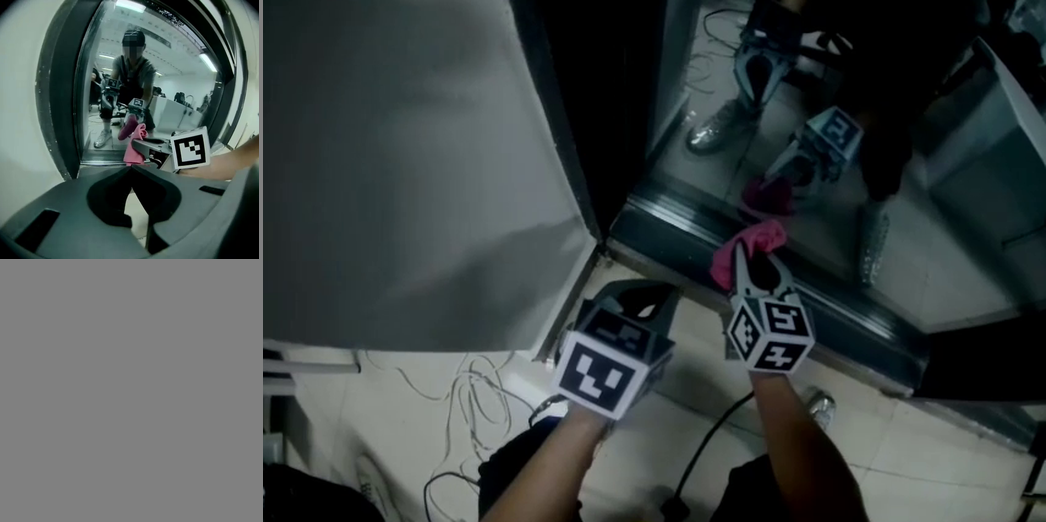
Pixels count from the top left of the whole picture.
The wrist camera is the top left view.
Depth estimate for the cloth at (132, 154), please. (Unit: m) 0.230 metres
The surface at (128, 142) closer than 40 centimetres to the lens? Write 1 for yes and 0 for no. 0
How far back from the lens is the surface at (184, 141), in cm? 11.5 centimetres
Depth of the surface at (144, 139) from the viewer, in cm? 23.5 centimetres
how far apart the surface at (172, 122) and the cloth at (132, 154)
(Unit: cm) 130.5 centimetres
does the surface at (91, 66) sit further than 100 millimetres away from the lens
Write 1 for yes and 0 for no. 1
